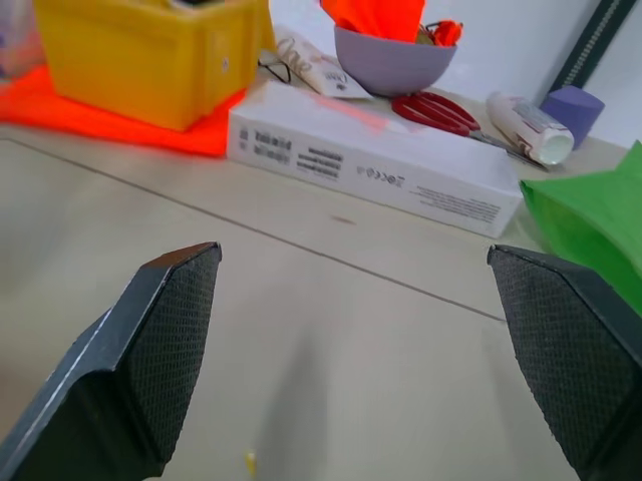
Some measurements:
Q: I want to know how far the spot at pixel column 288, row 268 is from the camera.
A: 20.3 centimeters.
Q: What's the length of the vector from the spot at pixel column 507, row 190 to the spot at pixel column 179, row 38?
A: 23.0 centimeters.
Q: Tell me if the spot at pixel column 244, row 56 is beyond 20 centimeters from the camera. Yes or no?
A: Yes.
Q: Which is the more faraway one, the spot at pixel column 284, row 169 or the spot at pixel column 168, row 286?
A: The spot at pixel column 284, row 169.
